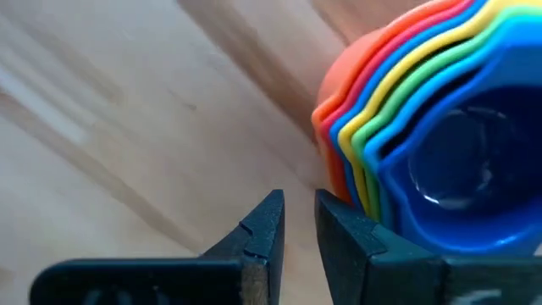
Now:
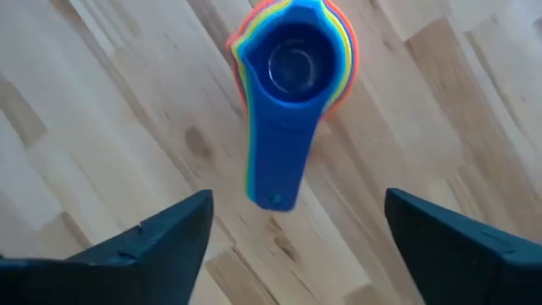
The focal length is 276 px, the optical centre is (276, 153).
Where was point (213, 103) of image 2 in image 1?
[274, 184]
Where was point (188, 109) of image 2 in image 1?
[234, 200]
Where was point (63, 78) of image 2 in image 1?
[6, 194]
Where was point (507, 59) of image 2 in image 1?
out of view
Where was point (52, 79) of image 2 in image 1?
out of view
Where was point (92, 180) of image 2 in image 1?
out of view
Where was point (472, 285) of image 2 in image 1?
on the gripper
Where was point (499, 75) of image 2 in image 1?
out of view
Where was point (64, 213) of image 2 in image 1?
out of view
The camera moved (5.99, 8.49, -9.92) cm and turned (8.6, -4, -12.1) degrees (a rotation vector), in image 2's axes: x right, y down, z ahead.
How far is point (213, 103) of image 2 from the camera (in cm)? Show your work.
Match in image 1: (274, 184)
Lens distortion: small
Corrected for the turn = (274, 184) rotated by (-8.6, 4, 12.1) degrees = (282, 228)
Disparity in y = 228 - 103 = 125 px
Pixels from centre = 228 - 153 = 75 px
Depth = (focal length × move down - pixels from centre × move ahead) / disparity = (276 × 8.49 - 75 × (-9.92)) / 125 = (2343.24 - (-744)) / 125 = 3087.24 / 125 = 24.7 cm
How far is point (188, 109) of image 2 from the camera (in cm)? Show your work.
Match in image 1: (234, 200)
Lens distortion: small
Corrected for the turn = (234, 200) rotated by (-8.6, 4, 12.1) degrees = (239, 235)
Disparity in y = 235 - 109 = 126 px
Pixels from centre = 235 - 153 = 82 px
Depth = (focal length × move down - pixels from centre × move ahead) / disparity = (276 × 8.49 - 82 × (-9.92)) / 126 = (2343.24 - (-813.44)) / 126 = 3156.68 / 126 = 25.1 cm
